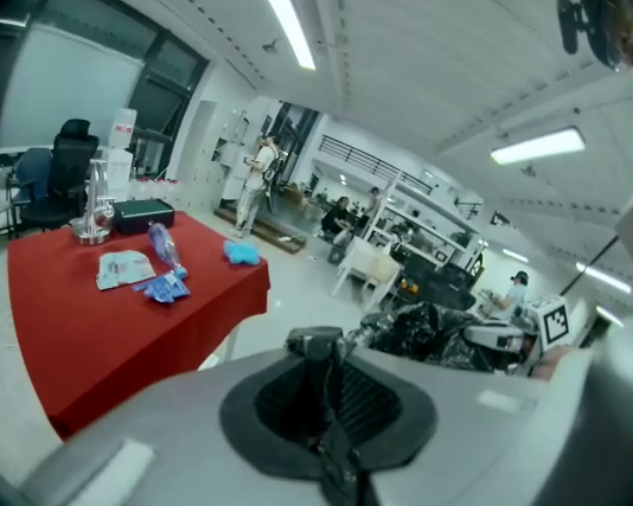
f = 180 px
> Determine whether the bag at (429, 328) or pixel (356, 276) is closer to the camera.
It looks like the bag at (429, 328) is nearer.
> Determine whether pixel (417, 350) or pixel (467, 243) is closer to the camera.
It looks like pixel (417, 350) is nearer.
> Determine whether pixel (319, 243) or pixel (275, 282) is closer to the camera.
It looks like pixel (275, 282) is nearer.
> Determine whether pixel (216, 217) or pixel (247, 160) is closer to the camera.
It looks like pixel (247, 160) is nearer.
